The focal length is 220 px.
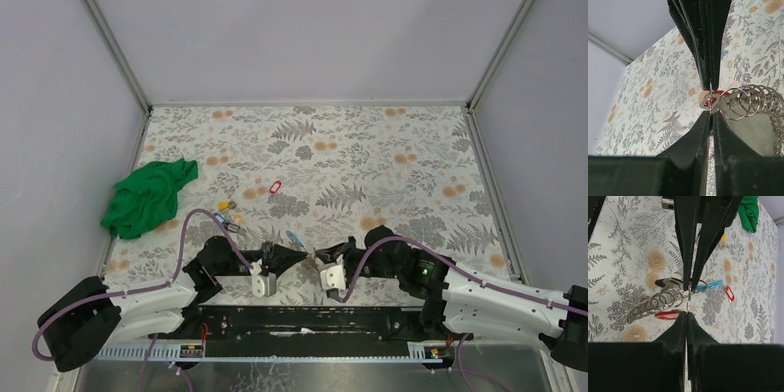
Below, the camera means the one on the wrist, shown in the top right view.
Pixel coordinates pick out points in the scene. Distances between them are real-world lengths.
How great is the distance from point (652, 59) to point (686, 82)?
0.926ft

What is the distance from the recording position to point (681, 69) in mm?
558

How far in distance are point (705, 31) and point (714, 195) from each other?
24.6 cm

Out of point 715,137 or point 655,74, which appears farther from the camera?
point 655,74

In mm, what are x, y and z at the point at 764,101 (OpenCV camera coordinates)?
(58, 3, 156)

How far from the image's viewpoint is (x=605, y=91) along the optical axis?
86.4cm

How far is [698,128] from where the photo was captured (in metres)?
0.11

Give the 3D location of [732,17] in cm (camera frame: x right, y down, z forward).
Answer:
(10.8, -18.6, 49.2)

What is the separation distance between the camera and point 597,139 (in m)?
0.76

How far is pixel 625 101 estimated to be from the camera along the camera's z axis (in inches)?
29.40

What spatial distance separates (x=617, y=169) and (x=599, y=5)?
2.860 feet

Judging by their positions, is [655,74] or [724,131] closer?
[724,131]

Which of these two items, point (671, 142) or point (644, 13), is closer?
point (671, 142)

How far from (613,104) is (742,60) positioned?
1.852 ft

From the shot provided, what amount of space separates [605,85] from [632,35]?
215 millimetres

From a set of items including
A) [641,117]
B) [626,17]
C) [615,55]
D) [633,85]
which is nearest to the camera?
[641,117]

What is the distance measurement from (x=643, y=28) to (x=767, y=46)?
0.59m

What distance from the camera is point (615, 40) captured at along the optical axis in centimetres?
90.9

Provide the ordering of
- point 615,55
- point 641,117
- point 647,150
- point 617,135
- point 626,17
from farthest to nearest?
point 615,55 > point 626,17 > point 617,135 > point 641,117 > point 647,150

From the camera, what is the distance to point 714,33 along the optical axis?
13.7cm

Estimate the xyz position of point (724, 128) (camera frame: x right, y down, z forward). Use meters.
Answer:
(0.019, 0.015, 0.110)

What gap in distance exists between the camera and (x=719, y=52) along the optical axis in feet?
0.48

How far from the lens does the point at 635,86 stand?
0.74 meters
